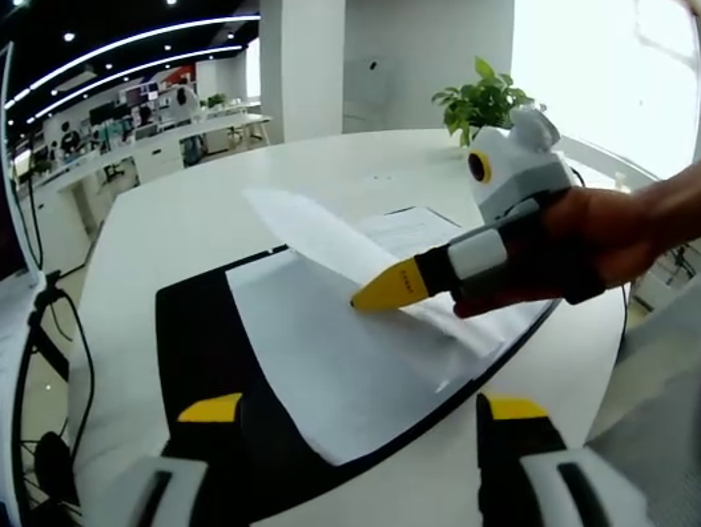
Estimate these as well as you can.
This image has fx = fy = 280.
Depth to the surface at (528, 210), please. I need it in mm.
In camera coordinates, the surface at (528, 210) has a depth of 144 millimeters.

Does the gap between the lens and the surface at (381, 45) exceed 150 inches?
No.

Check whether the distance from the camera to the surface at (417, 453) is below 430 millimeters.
Yes.

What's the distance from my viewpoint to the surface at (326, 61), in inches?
Seen from the camera, the surface at (326, 61) lies at a depth of 94.2 inches.

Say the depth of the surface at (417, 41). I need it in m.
The surface at (417, 41) has a depth from the camera of 2.271 meters.

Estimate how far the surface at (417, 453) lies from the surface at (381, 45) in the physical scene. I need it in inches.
The surface at (417, 453) lies at a distance from the surface at (381, 45) of about 144.6 inches.

